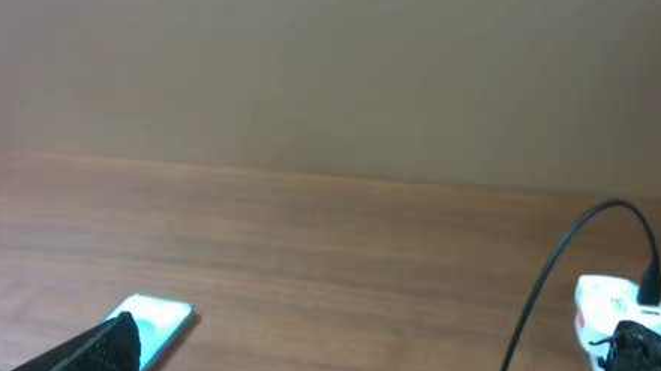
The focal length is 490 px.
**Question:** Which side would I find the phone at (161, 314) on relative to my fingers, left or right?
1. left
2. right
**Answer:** 1

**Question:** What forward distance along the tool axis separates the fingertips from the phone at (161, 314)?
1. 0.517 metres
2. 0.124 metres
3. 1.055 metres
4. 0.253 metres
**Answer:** 4

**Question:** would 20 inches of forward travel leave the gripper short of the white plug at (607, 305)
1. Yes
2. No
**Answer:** 2

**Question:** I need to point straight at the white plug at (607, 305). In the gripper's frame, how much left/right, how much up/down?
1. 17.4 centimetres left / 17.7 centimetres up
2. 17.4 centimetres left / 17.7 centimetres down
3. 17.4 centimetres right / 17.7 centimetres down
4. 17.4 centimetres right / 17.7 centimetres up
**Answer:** 3

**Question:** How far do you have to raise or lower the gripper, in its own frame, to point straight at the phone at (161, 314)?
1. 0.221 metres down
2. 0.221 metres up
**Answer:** 1

